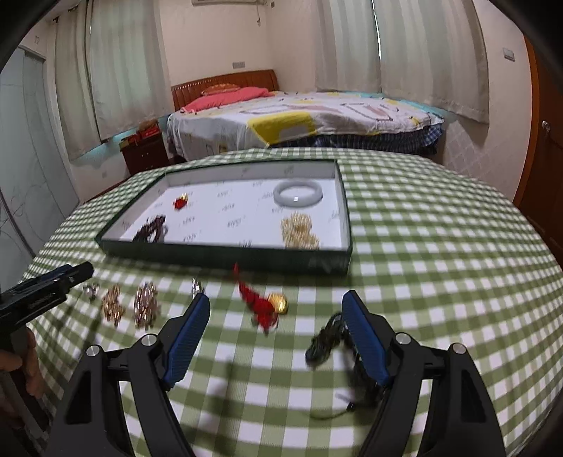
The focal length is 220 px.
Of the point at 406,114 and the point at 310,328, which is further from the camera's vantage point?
the point at 406,114

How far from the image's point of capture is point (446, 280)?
159 millimetres

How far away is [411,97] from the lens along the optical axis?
1070 millimetres

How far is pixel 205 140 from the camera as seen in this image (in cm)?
87.9

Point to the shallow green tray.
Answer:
[225,255]

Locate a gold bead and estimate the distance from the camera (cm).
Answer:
[278,303], 16.7 cm

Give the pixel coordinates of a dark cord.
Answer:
[326, 339]

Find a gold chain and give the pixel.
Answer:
[299,230]

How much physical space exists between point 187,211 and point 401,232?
29.6cm

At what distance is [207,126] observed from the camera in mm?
803

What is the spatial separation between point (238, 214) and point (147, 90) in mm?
2449

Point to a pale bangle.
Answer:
(298, 194)

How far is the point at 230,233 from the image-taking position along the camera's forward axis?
252 mm

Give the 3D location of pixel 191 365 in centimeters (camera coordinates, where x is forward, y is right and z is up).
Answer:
(13.5, -6.3, -9.4)

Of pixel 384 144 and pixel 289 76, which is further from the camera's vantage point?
pixel 289 76

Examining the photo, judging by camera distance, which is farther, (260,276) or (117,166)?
(117,166)

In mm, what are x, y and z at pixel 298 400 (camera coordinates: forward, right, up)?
(111, 16, -103)

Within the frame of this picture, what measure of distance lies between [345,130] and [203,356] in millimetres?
793

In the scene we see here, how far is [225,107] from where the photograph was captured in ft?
5.10

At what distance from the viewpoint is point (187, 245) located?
189 mm

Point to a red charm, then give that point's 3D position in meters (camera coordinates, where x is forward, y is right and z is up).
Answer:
[181, 202], at (0.321, -0.149, 0.062)

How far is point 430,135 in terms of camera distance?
0.97 m

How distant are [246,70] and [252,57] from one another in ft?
0.75
